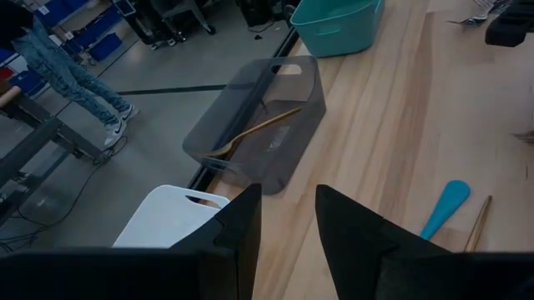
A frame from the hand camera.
**Along the approach direction, how far must the gripper still advance to reach the grey bin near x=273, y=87?**
395 millimeters

**distance gripper fingertips→the blue handle near x=456, y=190?**
233 millimeters

**Relative to my fingertips, how far to the side is the grey bin?**
Left by 4 millimeters

